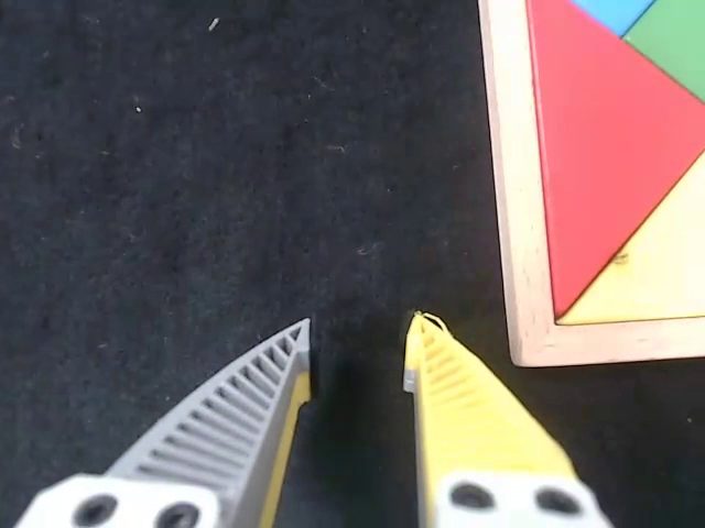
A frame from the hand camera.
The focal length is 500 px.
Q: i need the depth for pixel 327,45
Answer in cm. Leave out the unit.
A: 14.7
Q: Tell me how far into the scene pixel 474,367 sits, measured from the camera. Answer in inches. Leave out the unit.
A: 4.4
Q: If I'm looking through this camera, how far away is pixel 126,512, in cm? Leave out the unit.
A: 6.8
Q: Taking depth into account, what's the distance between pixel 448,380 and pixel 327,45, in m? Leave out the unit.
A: 0.100
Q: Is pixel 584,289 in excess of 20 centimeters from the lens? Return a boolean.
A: false
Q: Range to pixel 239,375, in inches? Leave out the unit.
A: 4.1
